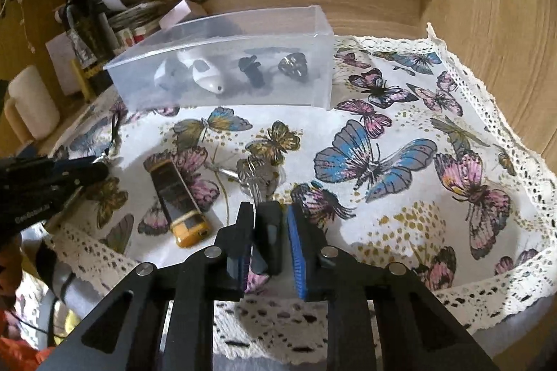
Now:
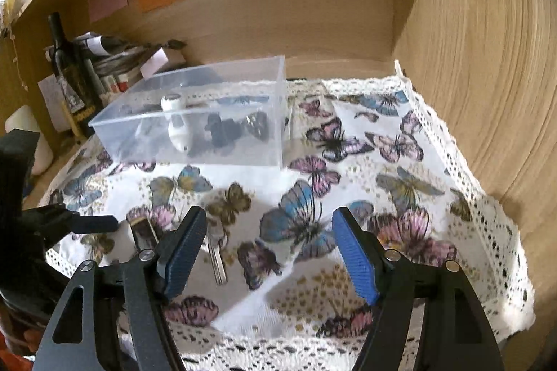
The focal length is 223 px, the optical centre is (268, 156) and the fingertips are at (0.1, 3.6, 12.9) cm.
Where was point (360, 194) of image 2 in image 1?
[420, 134]
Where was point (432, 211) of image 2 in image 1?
[485, 158]
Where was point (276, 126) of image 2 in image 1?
[322, 67]
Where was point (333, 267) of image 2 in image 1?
[412, 205]
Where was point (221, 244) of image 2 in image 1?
[268, 186]
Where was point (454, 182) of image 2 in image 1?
[495, 139]
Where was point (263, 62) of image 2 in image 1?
[298, 10]
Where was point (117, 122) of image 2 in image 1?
[139, 60]
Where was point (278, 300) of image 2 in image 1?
[359, 247]
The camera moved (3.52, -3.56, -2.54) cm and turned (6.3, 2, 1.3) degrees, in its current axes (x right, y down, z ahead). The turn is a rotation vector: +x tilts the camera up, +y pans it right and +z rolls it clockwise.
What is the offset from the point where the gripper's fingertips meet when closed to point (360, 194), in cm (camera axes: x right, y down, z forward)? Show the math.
Same point in image 1: (420, 134)
Lens distortion: too large to triangulate
Estimated depth ≈ 17.3 cm
Right of the camera ≈ 7.6 cm
Down from the camera ≈ 3.2 cm
Offset = (right, down, depth) − fingertips = (7.6, 3.2, 17.3) − (0.1, 3.6, 12.9) = (7.5, -0.4, 4.4) cm
Between the fingers? no
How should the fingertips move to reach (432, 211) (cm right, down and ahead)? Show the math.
Same point in image 1: (485, 158)
Lens distortion: too large to triangulate
Estimated depth ≈ 15.0 cm
Right of the camera ≈ 14.2 cm
Down from the camera ≈ 4.7 cm
Offset = (right, down, depth) − fingertips = (14.2, 4.7, 15.0) − (0.1, 3.6, 12.9) = (14.1, 1.1, 2.1) cm
Between the fingers? no
